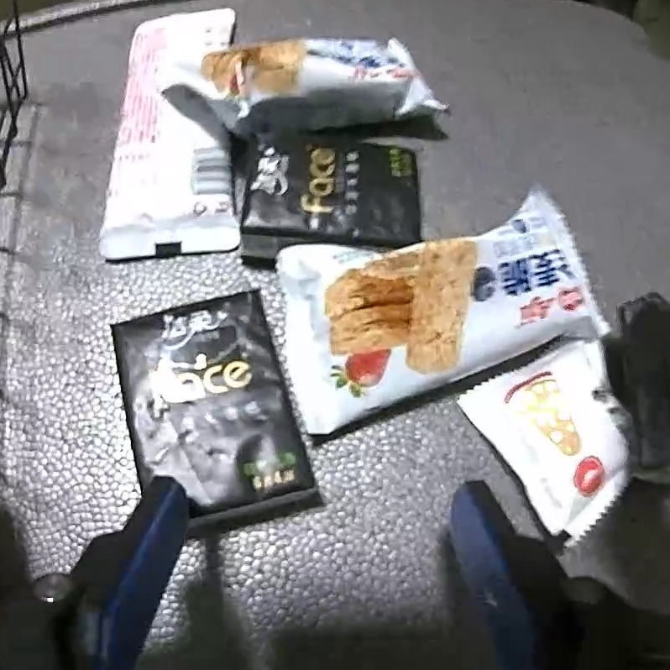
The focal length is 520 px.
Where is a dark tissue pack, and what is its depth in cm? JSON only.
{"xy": [211, 422], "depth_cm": 13.9}
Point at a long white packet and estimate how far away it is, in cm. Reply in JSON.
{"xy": [170, 187], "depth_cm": 17.7}
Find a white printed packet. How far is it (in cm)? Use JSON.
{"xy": [552, 418], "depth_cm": 15.8}
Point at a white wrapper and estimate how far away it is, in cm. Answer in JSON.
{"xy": [300, 85], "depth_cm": 17.8}
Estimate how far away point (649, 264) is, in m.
0.204
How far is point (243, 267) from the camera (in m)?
0.182
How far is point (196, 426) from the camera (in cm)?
13.8
